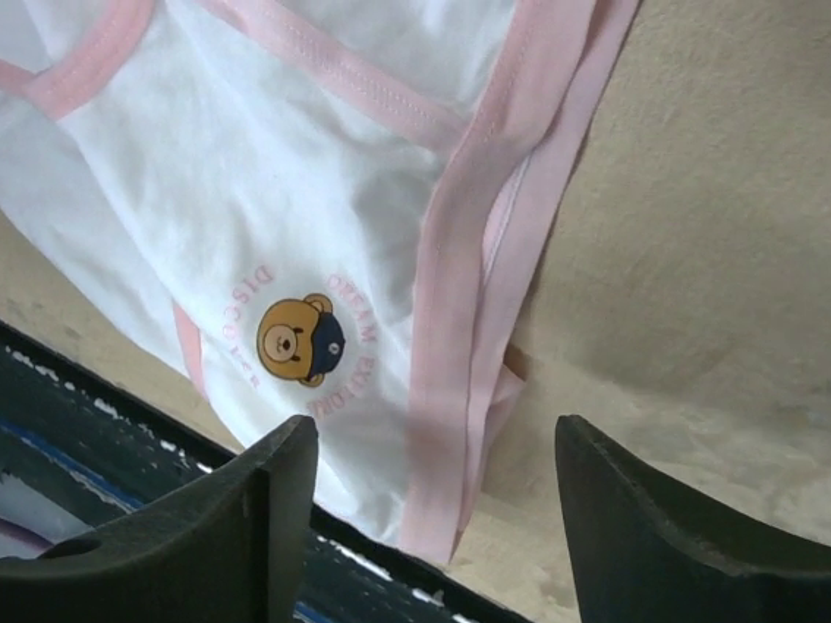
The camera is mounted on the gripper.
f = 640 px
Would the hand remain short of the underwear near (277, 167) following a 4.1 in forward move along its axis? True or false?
false
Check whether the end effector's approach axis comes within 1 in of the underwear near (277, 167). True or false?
false
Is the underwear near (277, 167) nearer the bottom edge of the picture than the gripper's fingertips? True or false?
false
